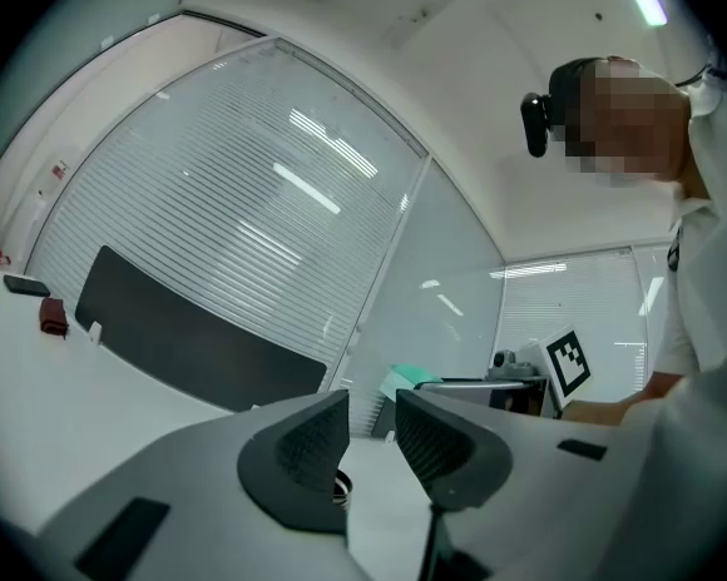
(1) depth of the spot at pixel <265, 309>
Solution: The camera is 56.1cm from the spot at pixel <265, 309>.
(2) distance from camera to the spot at pixel <523, 154>?
Solution: Roughly 101.1cm.
(3) How far into the scene is the spot at pixel <256, 302>, counting from the camera?
Solution: Around 55.0cm.
(4) What's the depth to the spot at pixel <354, 422>?
Solution: I'd say 66.9cm.
(5) Which one is less deep in the scene, the spot at pixel <469, 252> or the spot at pixel <260, 287>?
Solution: The spot at pixel <260, 287> is closer to the camera.
(6) What depth would a depth sensor at the camera report for the spot at pixel <476, 283>?
Solution: Estimated at 123.2cm.
(7) how far apart the spot at pixel <256, 302> and the spot at pixel <265, 309>
Solution: Straight line: 3.6cm.
(8) What's the as-the-crow-flies distance from the spot at pixel <354, 422> to the spot at pixel <260, 287>?
Solution: approx 62.7cm
